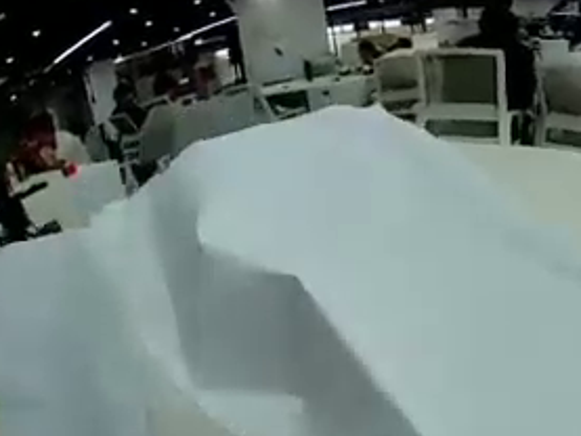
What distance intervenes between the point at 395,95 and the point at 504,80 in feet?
5.536

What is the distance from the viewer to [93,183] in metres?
2.010

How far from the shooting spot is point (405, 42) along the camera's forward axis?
12.254ft

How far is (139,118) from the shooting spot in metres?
4.344

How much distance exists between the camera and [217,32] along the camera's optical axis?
6022 mm

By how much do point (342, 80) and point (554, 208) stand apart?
11.071ft

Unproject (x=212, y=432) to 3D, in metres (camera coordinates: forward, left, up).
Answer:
(0.311, 0.066, -0.163)

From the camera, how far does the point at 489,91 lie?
201.4cm

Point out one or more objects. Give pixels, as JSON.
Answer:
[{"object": "papers", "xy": [330, 313]}]

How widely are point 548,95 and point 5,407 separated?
96.91 inches

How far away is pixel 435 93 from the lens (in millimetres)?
2233

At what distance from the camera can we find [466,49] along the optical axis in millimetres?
1917

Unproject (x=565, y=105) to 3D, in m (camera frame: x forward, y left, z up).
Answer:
(1.950, -1.392, 0.657)

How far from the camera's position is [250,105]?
207.5 cm

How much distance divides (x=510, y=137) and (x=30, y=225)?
2.174m
